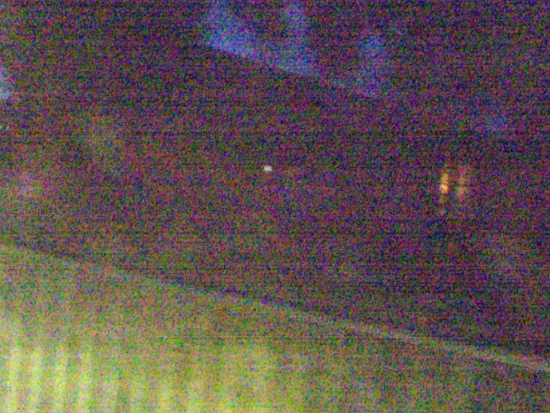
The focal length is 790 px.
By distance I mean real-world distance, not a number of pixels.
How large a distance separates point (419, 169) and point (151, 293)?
16.1ft

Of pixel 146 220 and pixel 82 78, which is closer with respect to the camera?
pixel 146 220

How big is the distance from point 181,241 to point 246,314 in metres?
0.78

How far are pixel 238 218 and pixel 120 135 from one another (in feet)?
10.8

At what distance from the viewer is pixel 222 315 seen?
20.8ft

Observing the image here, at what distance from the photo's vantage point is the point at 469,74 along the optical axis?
5492mm

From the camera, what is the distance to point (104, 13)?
8.90 m

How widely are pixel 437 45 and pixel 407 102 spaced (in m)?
0.61

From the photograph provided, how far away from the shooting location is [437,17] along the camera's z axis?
6319 millimetres

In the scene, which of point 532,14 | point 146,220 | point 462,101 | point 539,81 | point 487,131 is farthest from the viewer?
point 487,131

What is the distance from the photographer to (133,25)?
890cm

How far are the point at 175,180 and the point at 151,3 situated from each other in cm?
350

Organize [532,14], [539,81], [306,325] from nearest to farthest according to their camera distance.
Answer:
[532,14] → [539,81] → [306,325]

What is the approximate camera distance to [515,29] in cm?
499

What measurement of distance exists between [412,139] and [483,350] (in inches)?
115

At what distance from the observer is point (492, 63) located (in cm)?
551

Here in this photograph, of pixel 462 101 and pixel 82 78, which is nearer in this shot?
pixel 462 101

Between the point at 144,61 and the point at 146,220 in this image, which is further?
the point at 144,61

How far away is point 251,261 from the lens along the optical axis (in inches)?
250

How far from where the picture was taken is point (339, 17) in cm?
686

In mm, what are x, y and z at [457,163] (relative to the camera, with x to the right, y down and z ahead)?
(3390, -775, 14863)

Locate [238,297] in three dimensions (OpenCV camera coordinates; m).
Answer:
(-0.30, 0.71, 6.35)

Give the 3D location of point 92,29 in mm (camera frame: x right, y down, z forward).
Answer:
(-2111, -1964, 8999)
